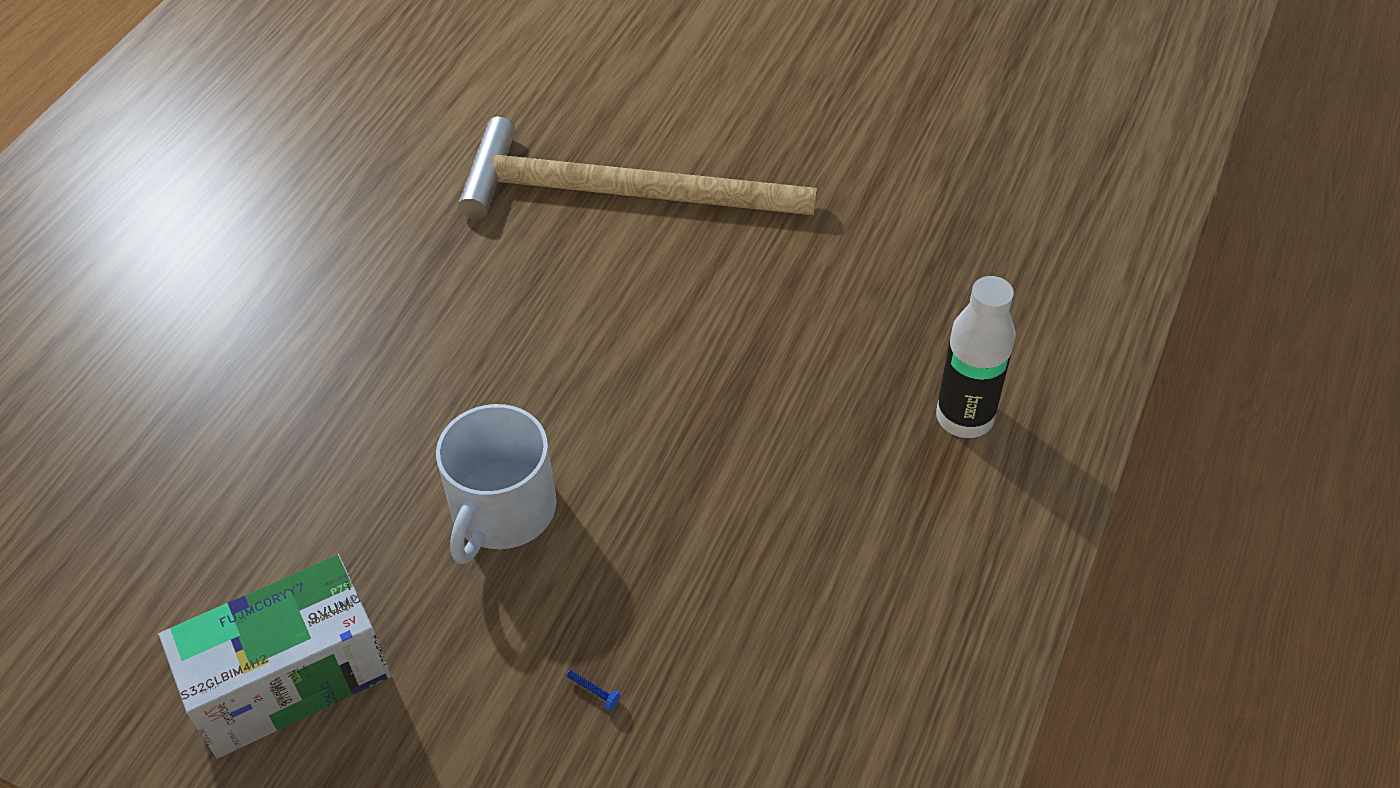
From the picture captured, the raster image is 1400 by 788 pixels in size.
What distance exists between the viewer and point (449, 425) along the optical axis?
1.092 metres

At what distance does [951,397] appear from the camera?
3.754 ft

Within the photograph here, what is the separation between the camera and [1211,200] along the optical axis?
1.334m

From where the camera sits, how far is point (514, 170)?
4.384 feet

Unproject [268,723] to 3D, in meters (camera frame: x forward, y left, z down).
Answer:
(1.011, 0.300, 0.229)

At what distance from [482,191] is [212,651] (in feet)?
1.665

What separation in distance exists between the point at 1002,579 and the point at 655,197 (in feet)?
1.575

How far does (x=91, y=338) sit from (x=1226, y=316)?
5.417 feet

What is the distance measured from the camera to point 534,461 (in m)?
1.145

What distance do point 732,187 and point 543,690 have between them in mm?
504

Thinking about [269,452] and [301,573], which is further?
[269,452]

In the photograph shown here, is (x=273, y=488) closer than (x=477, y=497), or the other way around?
(x=477, y=497)

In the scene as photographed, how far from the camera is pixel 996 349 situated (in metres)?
1.087

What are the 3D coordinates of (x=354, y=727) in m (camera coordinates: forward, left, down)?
(1.025, 0.243, 0.235)

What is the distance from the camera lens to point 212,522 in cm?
113.1

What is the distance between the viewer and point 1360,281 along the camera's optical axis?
226.8 centimetres

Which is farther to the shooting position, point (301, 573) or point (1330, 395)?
point (1330, 395)
